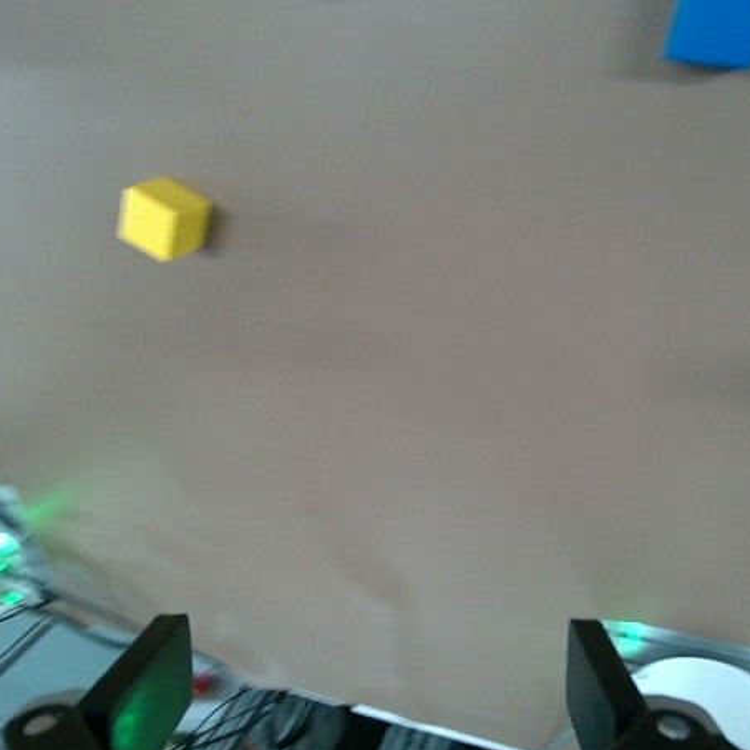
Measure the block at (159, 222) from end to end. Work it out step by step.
Physical size ≈ 6.9 cm
Edge pixels: (144, 250), (182, 184)
Size in pixels = √((182 − 144)² + (250 − 184)²) = 76 px
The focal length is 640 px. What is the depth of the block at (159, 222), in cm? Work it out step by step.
Depth = focal length × physical size ÷ size in pixels = 640 × 6.9 ÷ 76 = 58.1 cm
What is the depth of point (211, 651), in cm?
93.7
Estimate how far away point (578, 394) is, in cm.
54.6
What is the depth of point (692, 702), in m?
0.582
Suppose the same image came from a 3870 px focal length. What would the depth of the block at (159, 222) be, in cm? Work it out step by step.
Depth = focal length × physical size ÷ size in pixels = 3870 × 6.9 ÷ 76 = 351.4 cm
